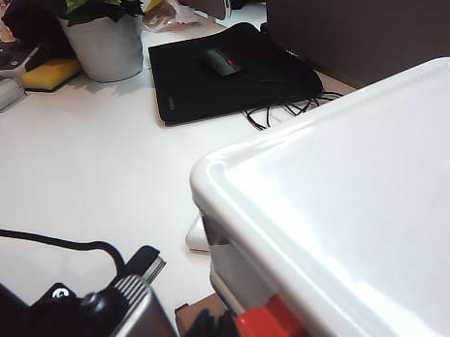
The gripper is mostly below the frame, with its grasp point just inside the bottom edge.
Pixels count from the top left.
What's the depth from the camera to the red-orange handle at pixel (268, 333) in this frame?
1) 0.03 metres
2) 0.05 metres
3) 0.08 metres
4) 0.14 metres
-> 4)
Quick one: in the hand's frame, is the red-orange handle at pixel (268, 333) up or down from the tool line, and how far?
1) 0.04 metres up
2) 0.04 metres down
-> 2)
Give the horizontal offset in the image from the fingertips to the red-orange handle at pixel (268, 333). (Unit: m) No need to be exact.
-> 0.01 metres right.
